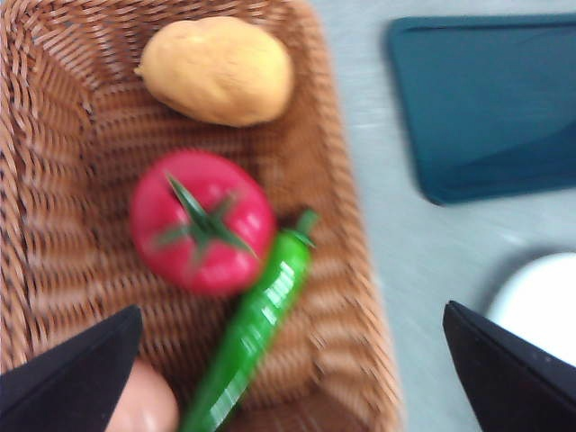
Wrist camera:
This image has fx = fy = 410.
How far apart are the green chili pepper at pixel (256, 328) and the basket at pixel (63, 172) in real space, point to point, in cm? A rough figure will do. Number only.
15
The yellow-orange potato at pixel (218, 68) and the small pale brown egg at pixel (145, 406): distance, in cm? A rough figure will do. Number only.
19
Let me know the length of the yellow-orange potato. Give it in cm. A rough figure will do. Number only.
9
I'm about to grab the yellow-orange potato. How wide is it, in cm? A rough figure will do. Number only.
7
